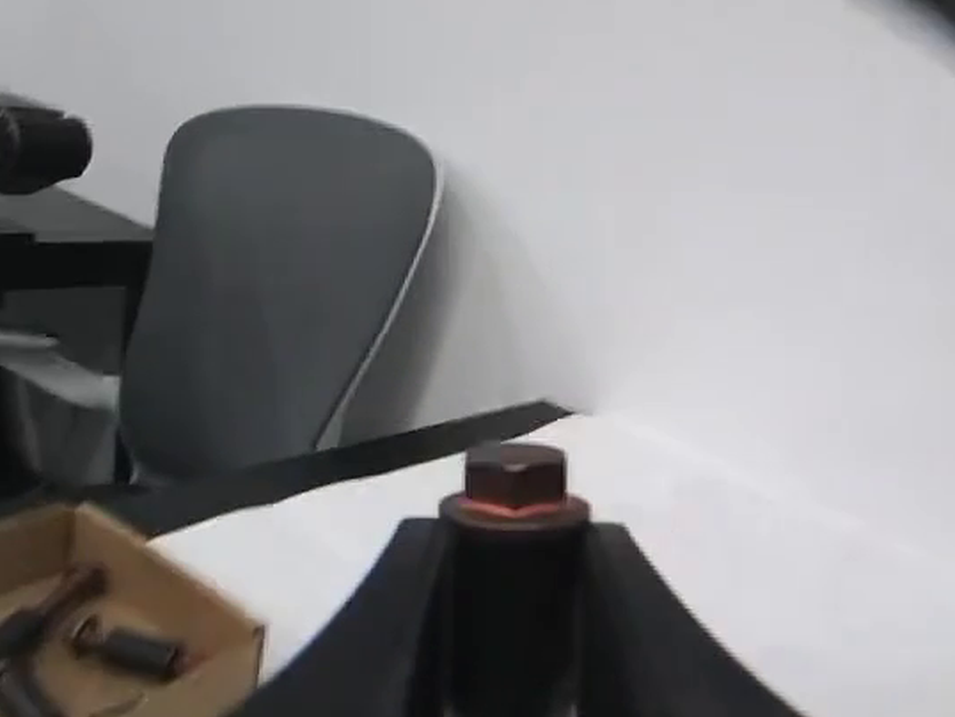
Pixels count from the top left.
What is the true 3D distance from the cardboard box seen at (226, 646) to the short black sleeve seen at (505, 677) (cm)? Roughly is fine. 36 cm
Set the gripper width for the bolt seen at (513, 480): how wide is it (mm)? 13 mm
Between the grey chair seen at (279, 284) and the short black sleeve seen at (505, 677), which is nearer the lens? The short black sleeve
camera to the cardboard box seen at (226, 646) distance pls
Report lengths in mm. 421 mm
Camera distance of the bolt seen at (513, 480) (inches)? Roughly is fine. 4 in
